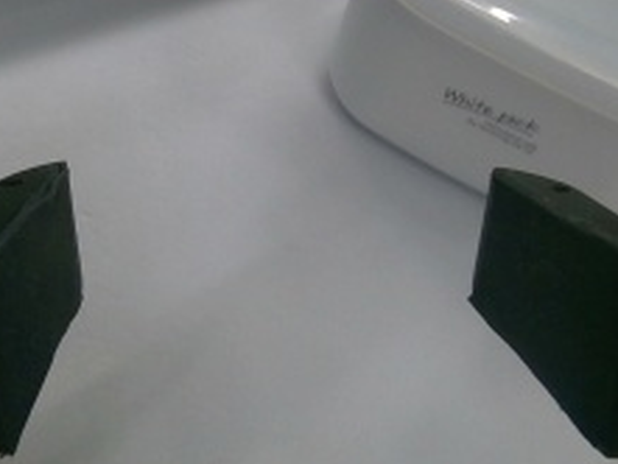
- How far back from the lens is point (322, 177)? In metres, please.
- 0.185 m
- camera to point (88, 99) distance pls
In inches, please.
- 6.9 in
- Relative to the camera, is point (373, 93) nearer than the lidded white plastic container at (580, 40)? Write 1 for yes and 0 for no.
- 0
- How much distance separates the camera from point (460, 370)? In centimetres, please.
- 16.5 cm
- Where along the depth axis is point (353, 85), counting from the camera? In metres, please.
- 0.190 m
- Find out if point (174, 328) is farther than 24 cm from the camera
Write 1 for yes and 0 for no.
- 0
